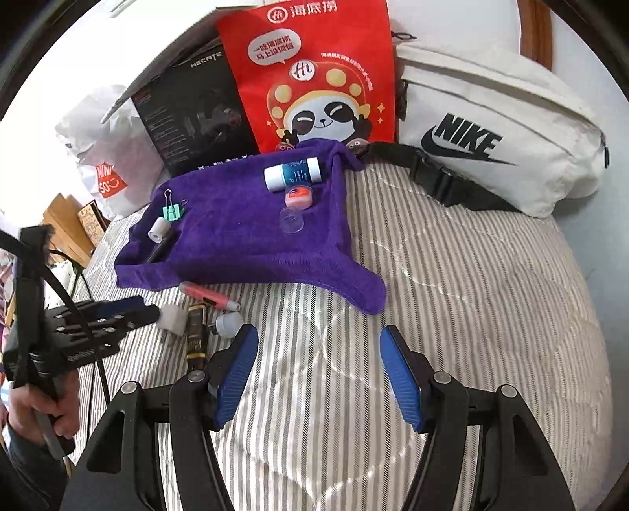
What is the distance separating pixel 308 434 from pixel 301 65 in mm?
422

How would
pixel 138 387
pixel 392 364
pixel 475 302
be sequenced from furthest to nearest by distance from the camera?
pixel 475 302 → pixel 392 364 → pixel 138 387

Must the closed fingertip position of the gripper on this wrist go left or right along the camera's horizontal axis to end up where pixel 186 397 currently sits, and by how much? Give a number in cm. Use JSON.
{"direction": "left", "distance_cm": 4.3}

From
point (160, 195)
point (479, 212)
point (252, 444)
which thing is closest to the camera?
point (252, 444)

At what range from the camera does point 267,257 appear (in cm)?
22.2

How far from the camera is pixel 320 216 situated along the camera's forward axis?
288 millimetres

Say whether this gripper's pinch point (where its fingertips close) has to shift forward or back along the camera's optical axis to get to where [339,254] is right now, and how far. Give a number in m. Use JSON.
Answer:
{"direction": "forward", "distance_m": 0.079}

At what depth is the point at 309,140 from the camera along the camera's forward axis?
0.33m

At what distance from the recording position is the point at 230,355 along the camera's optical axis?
8.5cm

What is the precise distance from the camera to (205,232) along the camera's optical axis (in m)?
0.31

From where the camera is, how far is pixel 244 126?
344 mm

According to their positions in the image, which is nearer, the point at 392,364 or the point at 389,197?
the point at 392,364

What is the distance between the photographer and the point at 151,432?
4.8 cm

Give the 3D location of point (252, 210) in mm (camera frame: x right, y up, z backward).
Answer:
(-92, 78, -319)

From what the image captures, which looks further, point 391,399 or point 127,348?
point 127,348

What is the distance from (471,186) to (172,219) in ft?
1.46

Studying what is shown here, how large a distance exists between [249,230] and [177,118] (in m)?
0.27

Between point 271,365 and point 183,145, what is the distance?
41.5cm

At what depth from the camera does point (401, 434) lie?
0.481ft

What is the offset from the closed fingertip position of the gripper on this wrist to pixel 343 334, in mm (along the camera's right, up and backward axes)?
(20, -23, -77)

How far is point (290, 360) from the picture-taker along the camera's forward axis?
200 millimetres

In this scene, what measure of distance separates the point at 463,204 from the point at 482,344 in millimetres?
183

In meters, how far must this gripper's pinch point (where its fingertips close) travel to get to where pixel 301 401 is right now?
0.09

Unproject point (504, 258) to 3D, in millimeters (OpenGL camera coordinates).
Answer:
(209, 9, -215)

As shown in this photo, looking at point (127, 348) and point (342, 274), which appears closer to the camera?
point (342, 274)

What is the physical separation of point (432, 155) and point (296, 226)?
0.23 m

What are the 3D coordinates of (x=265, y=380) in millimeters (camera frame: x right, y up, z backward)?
(-47, -100, -193)
